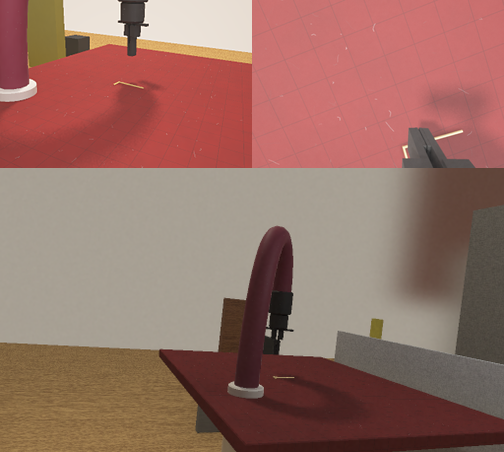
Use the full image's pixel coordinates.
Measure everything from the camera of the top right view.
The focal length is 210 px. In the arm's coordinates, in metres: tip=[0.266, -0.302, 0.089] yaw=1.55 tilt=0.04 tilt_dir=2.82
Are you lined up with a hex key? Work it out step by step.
Hex key: pixel (436, 138)
Going straight down, the gripper lands at: (405, 114)
Gap right in the image ≈ 0.037 m
Gap up in the image ≈ -0.027 m
Image right, in the arm's axes = (cos(yaw), sin(yaw)) = (cos(1.55), sin(1.55)) = (0.021, 1.000)
Image up, in the arm's axes = (-sin(yaw), cos(yaw)) = (-1.000, 0.021)
Move = gap right × image right + gap up × image up = 0.037 × (0.021, 1.000) + (-0.027) × (-1.000, 0.021) = (0.028, 0.036) m
Target = tip + move = (0.266, -0.302) + (0.028, 0.036) = (0.294, -0.266) m
Length of the move = √(0.028² + 0.036²) = 0.046 m
Lined up (within 0.02 m)? 0.046 ≥ 0.02, so no
